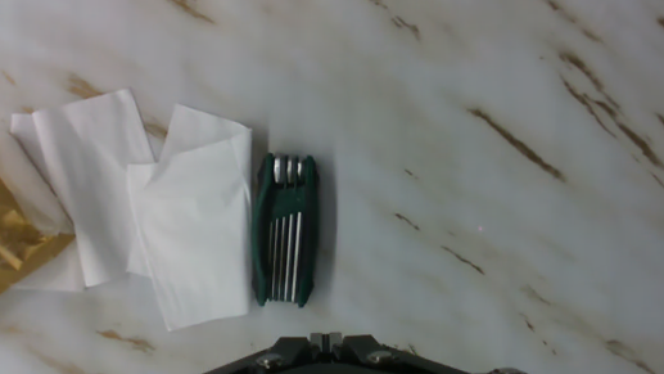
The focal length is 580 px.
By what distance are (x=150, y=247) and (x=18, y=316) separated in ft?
0.36

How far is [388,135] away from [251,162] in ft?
0.34

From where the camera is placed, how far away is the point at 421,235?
438mm

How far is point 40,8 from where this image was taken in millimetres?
425

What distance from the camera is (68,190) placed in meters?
0.42

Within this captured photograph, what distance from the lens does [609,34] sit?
430mm

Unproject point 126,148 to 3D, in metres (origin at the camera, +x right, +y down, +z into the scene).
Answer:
(-0.152, -0.029, 0.431)

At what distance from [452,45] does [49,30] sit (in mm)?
296

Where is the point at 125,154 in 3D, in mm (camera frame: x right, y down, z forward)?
(-153, -24, 432)

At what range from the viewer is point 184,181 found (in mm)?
433

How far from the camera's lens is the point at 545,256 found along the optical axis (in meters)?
0.44

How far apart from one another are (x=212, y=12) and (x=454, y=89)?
0.19 meters

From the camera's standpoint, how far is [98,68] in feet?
1.41

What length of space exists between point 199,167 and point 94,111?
86 millimetres

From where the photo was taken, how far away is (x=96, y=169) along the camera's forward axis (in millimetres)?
429

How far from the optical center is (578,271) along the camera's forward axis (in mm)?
440

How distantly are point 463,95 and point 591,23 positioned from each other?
10.8 cm

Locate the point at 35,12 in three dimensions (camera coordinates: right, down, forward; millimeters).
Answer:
(-216, -127, 425)
